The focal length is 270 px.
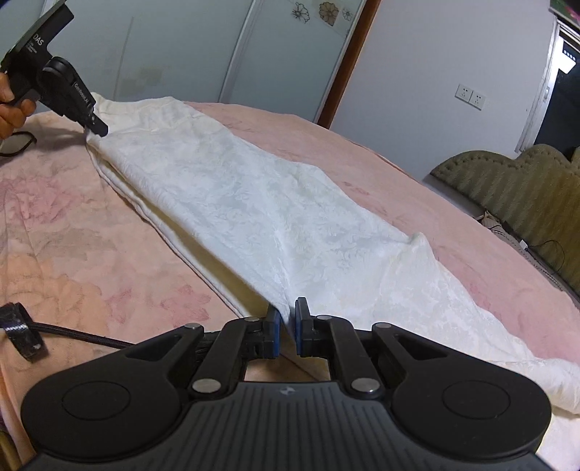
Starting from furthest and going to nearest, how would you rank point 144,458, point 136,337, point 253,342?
point 136,337, point 253,342, point 144,458

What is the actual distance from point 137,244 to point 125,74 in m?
0.861

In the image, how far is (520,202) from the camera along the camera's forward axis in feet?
3.520

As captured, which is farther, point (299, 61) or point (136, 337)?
point (299, 61)

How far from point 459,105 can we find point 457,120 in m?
0.094

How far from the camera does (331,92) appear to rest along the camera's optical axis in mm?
1427

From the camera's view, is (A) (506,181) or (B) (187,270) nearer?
(B) (187,270)

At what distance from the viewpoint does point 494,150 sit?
3.603ft

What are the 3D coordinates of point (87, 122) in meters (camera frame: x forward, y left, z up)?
(0.266, 0.288, 0.177)

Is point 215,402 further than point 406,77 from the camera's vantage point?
No

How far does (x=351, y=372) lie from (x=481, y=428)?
36 millimetres

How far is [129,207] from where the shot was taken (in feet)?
0.647

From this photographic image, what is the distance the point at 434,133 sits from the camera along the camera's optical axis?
1240 mm

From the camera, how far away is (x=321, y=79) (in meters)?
1.407

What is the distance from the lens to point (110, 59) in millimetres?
541

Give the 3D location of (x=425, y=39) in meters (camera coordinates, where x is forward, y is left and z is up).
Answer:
(1.073, -0.755, 1.202)

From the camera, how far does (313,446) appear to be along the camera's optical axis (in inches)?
1.53

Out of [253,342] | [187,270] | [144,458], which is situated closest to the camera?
[144,458]

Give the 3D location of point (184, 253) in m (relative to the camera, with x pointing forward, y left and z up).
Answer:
(0.173, 0.074, -0.003)

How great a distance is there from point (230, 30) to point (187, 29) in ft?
0.711

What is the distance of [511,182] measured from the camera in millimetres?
1073

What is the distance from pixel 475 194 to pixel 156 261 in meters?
1.503

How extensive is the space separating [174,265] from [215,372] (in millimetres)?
125
